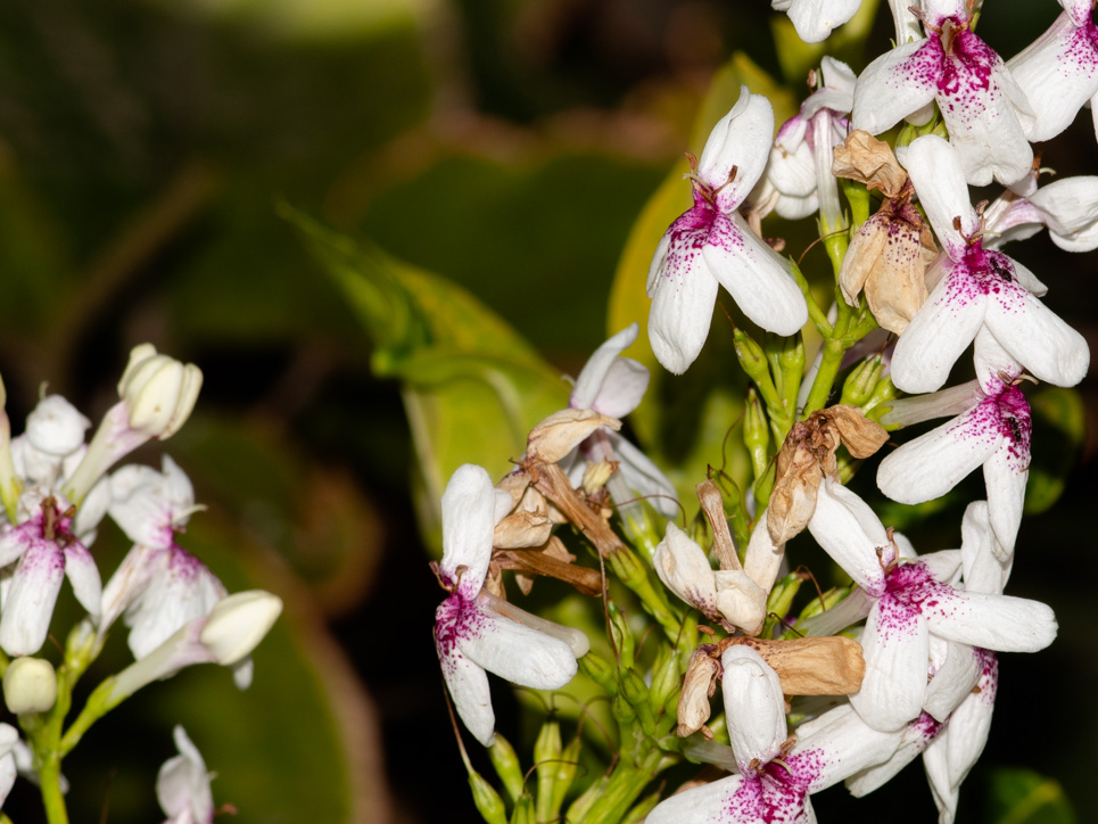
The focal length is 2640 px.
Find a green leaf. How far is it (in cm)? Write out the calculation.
Location: (439, 360)
Opposite edges: (294, 209), (517, 455)
Span in pixels = √((517 − 294)² + (455 − 209)²) = 332 px
Real span ≈ 3.7 cm
Distance from the camera = focal length × real span ÷ span in pixels = 2640 × 3.7 ÷ 332 = 29.4 cm
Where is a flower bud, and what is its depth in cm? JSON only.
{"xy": [158, 392], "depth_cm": 24.7}
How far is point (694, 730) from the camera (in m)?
0.223
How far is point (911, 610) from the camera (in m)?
0.225
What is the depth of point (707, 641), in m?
0.230
